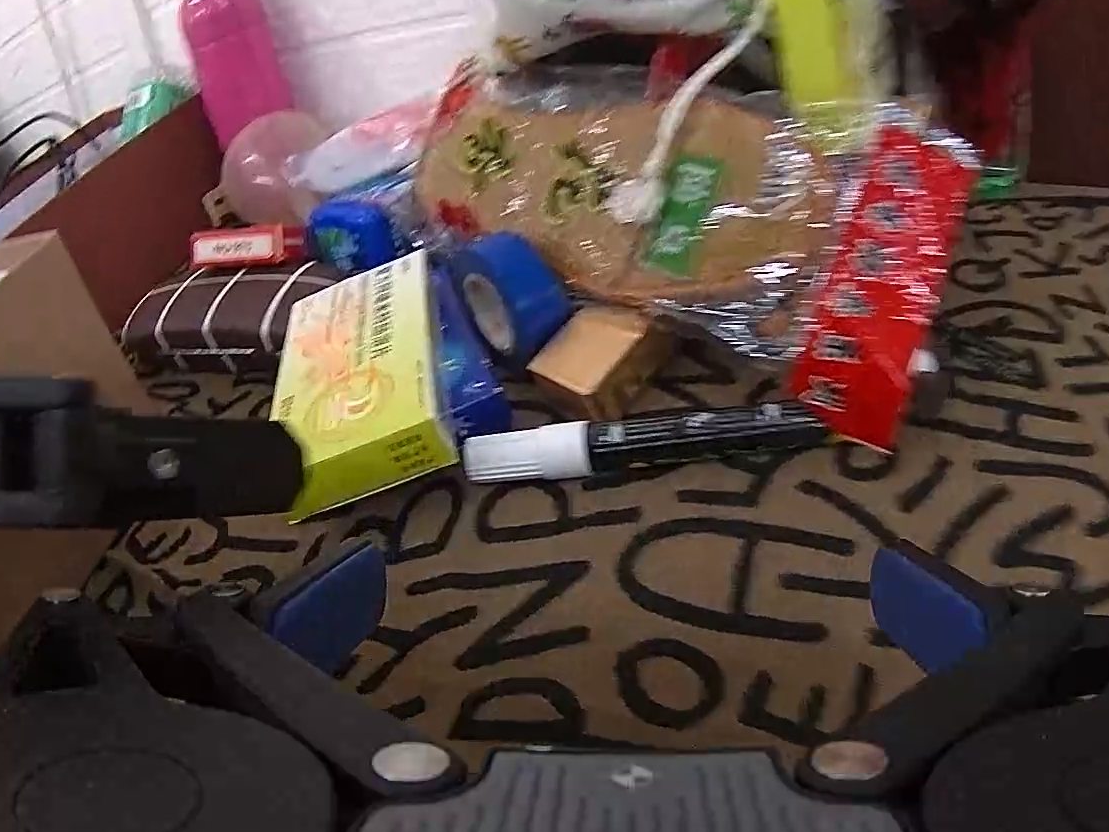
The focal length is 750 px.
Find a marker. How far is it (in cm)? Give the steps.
Location: (570, 450)
Edge pixels: (464, 463), (819, 421)
Apparent span = √((819 − 464)² + (463 − 421)²) = 357 px
Physical span ≈ 11.8 cm
Distance = focal length × physical span ÷ apparent span = 750 × 11.8 ÷ 357 = 24.8 cm
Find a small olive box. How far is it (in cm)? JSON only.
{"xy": [359, 400], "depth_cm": 24.2}
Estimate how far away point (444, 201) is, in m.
0.334
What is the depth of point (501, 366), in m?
0.300
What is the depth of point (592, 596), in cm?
20.9
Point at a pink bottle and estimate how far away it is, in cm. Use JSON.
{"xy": [220, 12], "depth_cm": 41.5}
